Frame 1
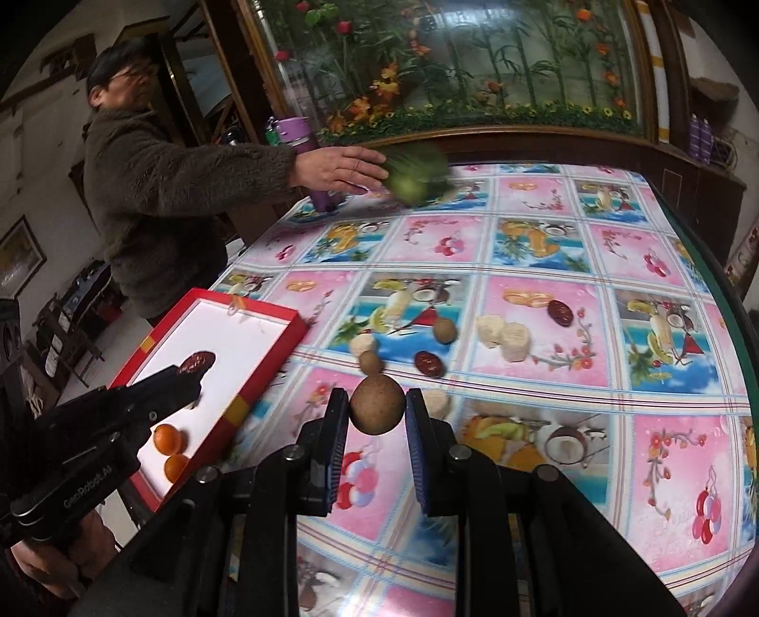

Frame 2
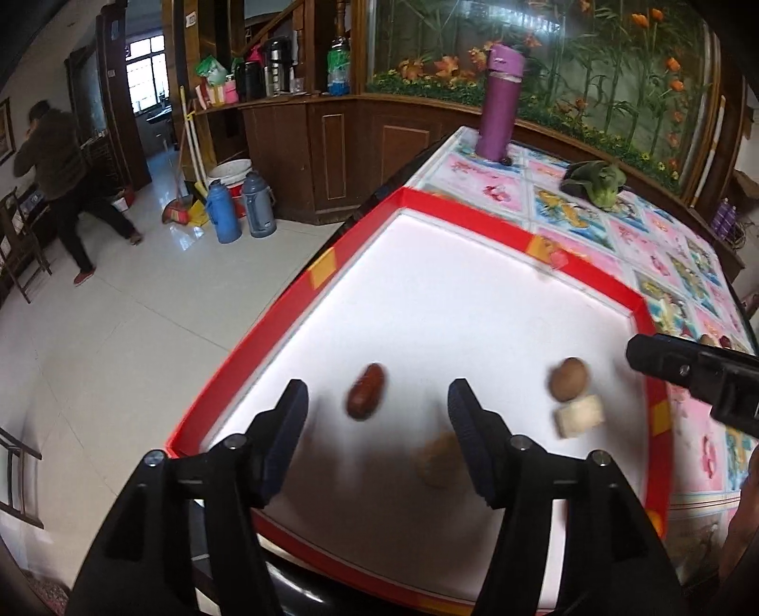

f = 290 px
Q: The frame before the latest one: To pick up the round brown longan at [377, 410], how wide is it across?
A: 0.9 in.
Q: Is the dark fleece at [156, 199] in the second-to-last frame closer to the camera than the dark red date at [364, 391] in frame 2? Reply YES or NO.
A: NO.
